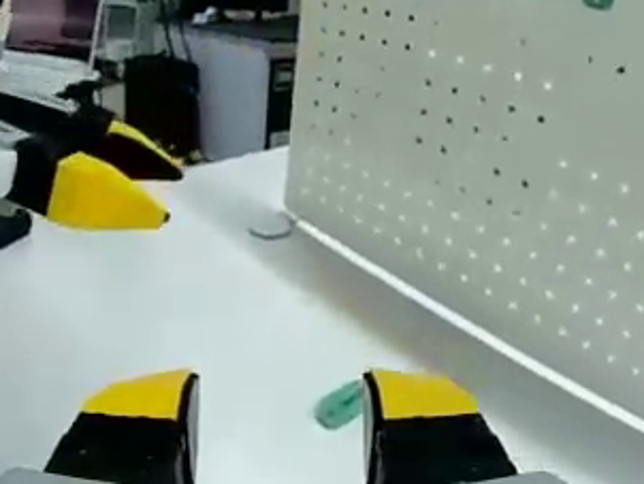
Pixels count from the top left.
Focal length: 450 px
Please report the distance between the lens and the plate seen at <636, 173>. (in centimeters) 25.6
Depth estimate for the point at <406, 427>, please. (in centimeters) 8.7
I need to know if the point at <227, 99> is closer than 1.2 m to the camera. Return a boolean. False
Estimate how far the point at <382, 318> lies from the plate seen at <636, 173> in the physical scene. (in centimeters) 25.2
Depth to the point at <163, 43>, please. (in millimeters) 2561
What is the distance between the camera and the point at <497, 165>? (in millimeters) 335
